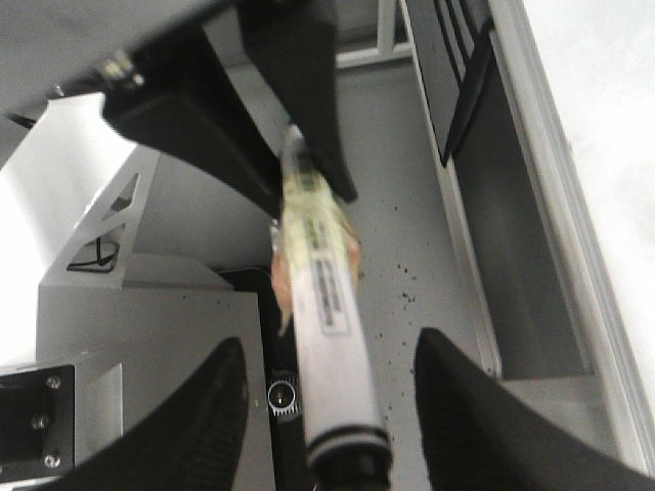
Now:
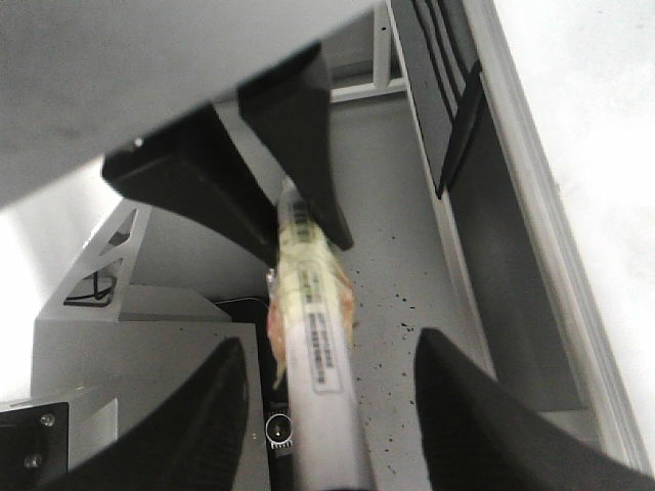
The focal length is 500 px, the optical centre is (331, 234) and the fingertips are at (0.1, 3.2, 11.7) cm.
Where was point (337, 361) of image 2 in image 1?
[345, 306]
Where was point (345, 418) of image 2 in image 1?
[355, 362]
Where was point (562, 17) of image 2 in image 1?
out of view
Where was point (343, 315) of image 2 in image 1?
[349, 264]
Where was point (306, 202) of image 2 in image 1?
[310, 150]
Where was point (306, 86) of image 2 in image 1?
[312, 17]
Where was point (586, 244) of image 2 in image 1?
[598, 206]
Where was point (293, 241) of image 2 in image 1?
[297, 191]
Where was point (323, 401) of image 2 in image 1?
[332, 343]
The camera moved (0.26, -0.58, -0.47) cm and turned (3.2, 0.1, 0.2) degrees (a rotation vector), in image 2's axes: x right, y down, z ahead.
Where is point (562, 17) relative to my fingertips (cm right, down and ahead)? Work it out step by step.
Same point in image 1: out of view, so can't triangulate
Depth ≈ 28.4 cm
Right of the camera ≈ 13.0 cm
Down from the camera ≈ -12.2 cm
Offset = (right, down, depth) - fingertips = (13.0, -12.2, 28.4) - (0.1, 3.2, 11.7) = (12.9, -15.4, 16.7) cm
Between the fingers? no
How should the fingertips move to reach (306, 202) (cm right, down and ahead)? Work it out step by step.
Same point in image 1: (310, 150)
Lens distortion: small
Without the rotation = (310, 150) rotated by (-3.2, -0.1, -0.2) degrees = (309, 179)
Shift in y = 179 - 202 = -23 px
Pixels from centre = 179 - 234 = -55 px
Depth = (focal length * move down - pixels from centre * move ahead) / shift = (500 * (-0.58) - (-55) * (-0.47)) / (-23) = (-290 - 25.85) / (-23) = -315.85 / (-23) = 13.7 cm
Right of the camera = (x - centre x) * depth / focal length = (306 - 331) * 13.7 / 500 = -0.7 cm
Down from the camera = (y - centre y) * depth / focal length = (202 - 234) * 13.7 / 500 = -0.9 cm
Offset = (right, down, depth) - fingertips = (-0.7, -0.9, 13.7) - (0.1, 3.2, 11.7) = (-0.8, -4.1, 2.0) cm
Between the fingers? no
